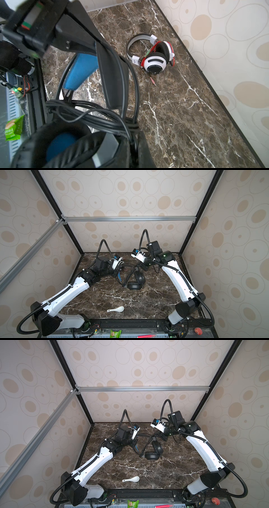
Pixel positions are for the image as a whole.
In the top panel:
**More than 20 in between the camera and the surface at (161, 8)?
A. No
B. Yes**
B

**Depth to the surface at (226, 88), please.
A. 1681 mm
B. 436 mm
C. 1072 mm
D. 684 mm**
B

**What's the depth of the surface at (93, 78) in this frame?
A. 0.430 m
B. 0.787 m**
A

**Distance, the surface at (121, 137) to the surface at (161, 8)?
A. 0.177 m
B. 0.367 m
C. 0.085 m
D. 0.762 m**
D

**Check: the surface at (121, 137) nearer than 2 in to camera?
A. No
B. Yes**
A

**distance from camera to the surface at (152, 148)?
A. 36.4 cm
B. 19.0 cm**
A

